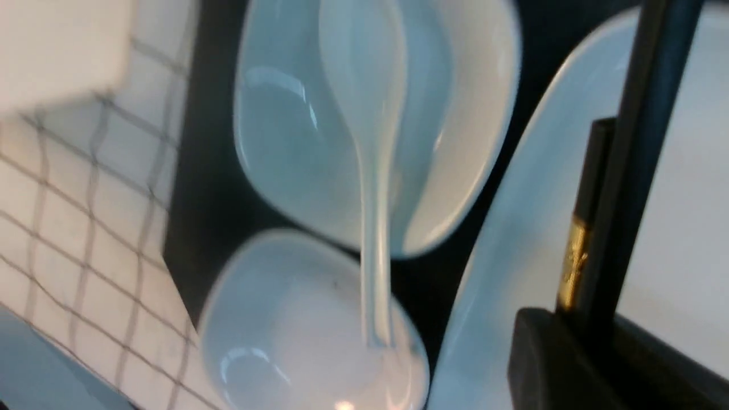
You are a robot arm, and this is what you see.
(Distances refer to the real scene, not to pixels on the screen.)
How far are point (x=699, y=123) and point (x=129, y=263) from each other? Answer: 33.1 centimetres
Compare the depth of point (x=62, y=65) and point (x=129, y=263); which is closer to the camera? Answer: Point (x=62, y=65)
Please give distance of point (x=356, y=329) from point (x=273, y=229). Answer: 7.3 centimetres
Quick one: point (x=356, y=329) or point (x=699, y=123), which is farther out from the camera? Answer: Point (x=356, y=329)
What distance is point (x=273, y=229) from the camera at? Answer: 26.6 centimetres
